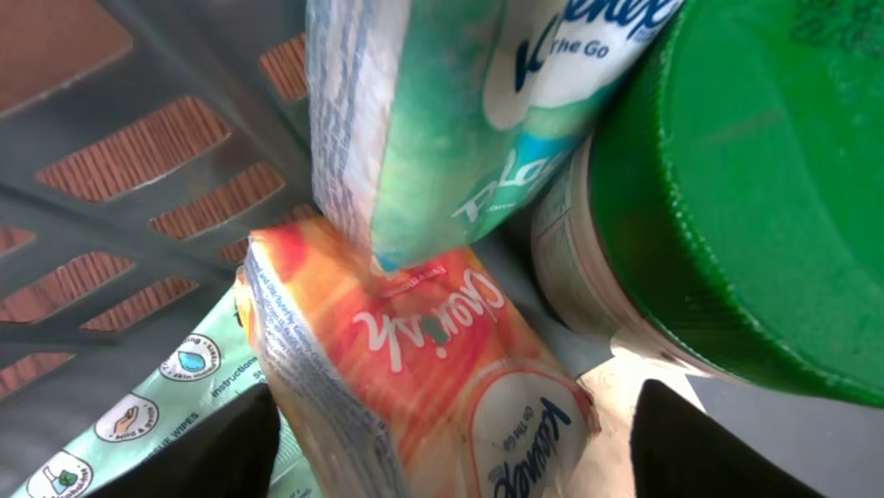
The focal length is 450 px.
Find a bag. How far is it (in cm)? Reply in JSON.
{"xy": [434, 406], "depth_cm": 8.1}
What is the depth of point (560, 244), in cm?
8.9
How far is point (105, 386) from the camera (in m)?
0.117
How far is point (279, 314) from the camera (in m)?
0.085
